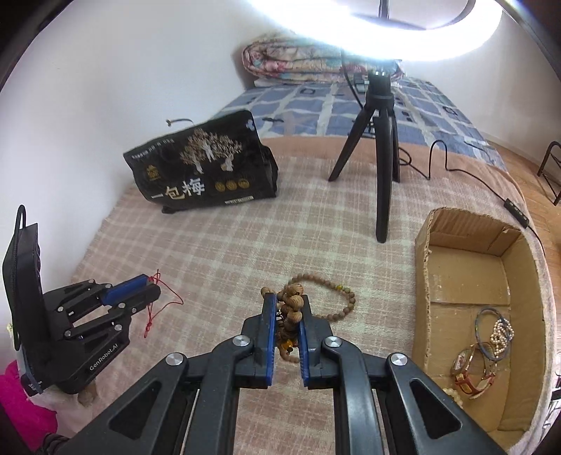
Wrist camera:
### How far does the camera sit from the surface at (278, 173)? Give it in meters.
0.367 m.

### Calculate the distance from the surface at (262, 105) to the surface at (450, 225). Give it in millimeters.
The distance is about 719 mm.

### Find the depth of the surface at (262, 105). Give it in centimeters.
Roughly 66.4 cm.

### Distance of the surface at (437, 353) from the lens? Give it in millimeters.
About 158 mm.

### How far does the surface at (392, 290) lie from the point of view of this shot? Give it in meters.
About 0.215 m.

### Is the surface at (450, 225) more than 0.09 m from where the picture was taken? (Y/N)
Y.

